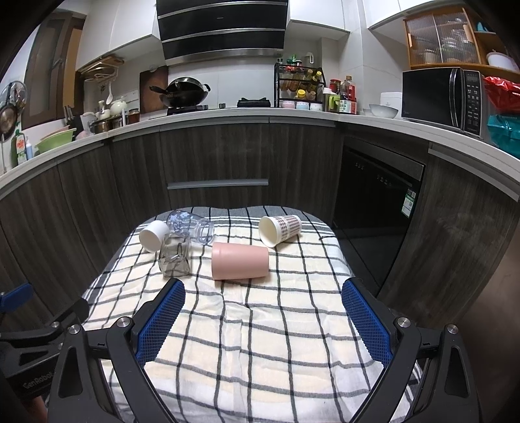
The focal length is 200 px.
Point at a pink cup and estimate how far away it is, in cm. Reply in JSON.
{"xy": [240, 261], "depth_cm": 36.8}
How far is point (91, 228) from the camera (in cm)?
80.6
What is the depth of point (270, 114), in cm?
91.6
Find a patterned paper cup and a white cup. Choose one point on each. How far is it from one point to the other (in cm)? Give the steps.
Patterned paper cup: at (280, 228), depth ≈ 46.4 cm
White cup: at (152, 235), depth ≈ 43.2 cm
Difference in the image plane ≈ 30.9 cm
Depth difference = 46.4 − 43.2 = 3.2 cm
Distance = √(difference in the image plane² + depth difference²) = √(30.9² + 3.2²) = 31.1 cm
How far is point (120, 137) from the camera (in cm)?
90.0
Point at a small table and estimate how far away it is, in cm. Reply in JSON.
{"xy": [325, 228], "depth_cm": 57.2}
